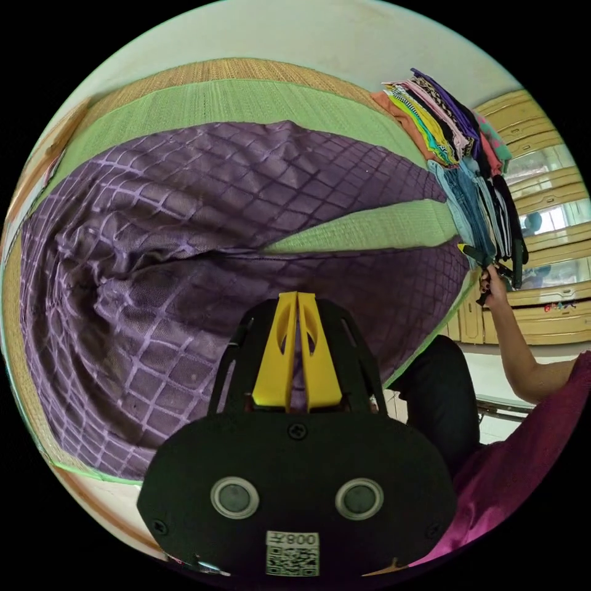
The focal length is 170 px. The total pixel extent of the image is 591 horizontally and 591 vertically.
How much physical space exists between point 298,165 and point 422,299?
1.243 ft

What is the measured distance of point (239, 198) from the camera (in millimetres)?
228

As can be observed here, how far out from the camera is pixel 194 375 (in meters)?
0.18

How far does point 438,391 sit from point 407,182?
23.52 inches

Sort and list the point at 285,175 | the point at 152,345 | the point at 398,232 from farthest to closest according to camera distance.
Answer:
the point at 398,232, the point at 285,175, the point at 152,345

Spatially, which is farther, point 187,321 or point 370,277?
point 370,277

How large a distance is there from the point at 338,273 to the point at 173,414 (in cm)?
32.6

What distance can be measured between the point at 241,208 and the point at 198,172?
10.7 cm

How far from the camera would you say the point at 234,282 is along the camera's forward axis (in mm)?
224

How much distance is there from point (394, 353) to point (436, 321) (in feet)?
0.60

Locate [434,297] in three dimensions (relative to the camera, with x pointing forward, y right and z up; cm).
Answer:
(35.5, 34.1, 0.7)

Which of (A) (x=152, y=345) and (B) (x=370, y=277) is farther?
(B) (x=370, y=277)

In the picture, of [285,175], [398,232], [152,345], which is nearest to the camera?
[152,345]

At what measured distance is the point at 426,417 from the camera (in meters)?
0.30

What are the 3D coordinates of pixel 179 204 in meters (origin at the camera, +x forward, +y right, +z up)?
(0.193, -0.172, 0.139)

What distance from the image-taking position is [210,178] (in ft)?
0.70

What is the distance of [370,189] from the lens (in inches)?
12.74

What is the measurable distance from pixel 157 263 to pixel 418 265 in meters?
0.49

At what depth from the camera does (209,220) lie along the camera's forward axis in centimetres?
20.9

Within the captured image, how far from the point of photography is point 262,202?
0.24 metres

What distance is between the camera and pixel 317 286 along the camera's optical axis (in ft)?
0.86

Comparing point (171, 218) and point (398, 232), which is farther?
point (398, 232)

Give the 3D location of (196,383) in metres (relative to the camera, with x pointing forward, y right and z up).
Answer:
(0.182, -0.130, -0.107)
